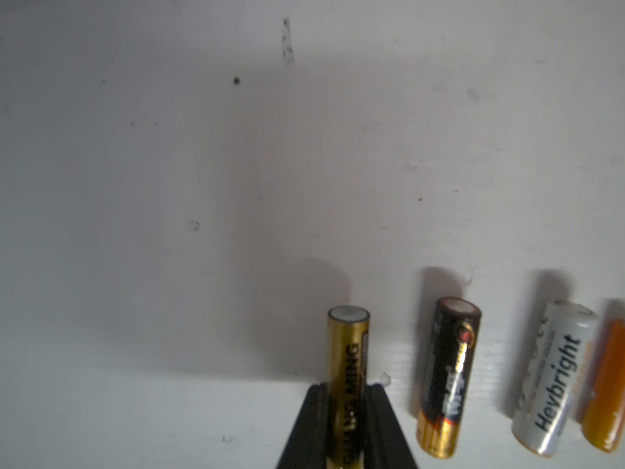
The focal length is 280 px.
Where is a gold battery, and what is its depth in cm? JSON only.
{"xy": [347, 342], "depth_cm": 8.0}
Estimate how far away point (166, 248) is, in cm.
9.5
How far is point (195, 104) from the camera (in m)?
0.087
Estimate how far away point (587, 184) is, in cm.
9.2
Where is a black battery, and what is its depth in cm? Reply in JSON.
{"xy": [450, 372], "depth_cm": 8.9}
